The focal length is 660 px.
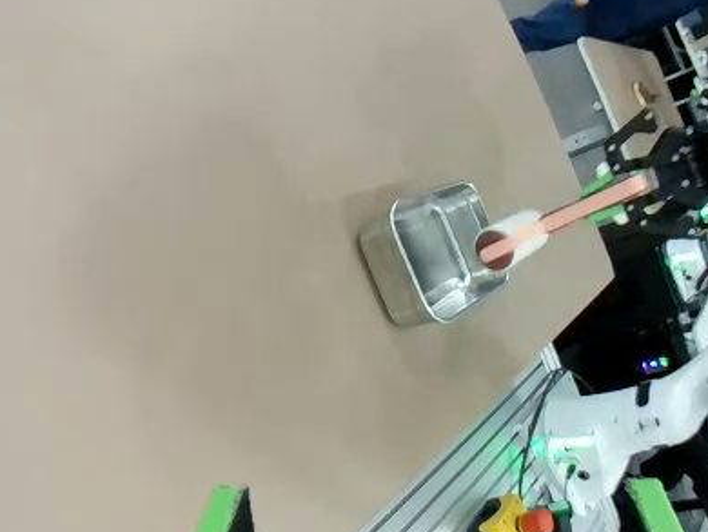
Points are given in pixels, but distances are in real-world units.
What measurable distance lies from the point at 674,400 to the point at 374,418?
61.0 cm

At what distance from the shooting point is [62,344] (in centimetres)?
40.1

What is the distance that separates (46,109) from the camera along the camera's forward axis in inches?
17.22

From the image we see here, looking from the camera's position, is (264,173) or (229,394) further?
(264,173)

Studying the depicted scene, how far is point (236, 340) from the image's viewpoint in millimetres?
506

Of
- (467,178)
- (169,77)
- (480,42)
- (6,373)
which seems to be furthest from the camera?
(480,42)

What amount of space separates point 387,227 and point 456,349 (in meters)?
0.19

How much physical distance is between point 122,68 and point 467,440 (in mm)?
691

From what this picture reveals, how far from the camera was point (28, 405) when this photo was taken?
0.37m

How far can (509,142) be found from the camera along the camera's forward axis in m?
0.98

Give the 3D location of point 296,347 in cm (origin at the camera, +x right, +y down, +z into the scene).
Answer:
(-4.8, 6.8, 54.8)

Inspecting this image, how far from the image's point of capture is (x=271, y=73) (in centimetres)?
63.0

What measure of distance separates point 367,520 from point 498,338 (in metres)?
0.32

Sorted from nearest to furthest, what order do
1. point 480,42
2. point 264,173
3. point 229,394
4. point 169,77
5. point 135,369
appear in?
point 135,369, point 229,394, point 169,77, point 264,173, point 480,42

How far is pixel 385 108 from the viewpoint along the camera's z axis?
759mm

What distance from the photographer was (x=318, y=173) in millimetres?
635

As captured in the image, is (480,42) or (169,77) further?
(480,42)

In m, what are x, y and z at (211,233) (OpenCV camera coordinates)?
(-0.114, -0.027, 0.521)

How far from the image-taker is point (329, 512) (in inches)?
20.25

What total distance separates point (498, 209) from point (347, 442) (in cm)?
45.1

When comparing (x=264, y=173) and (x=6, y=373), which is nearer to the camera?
(x=6, y=373)

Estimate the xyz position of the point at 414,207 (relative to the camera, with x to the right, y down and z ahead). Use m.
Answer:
(0.061, -0.059, 0.665)

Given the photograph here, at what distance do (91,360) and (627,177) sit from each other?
0.48 m
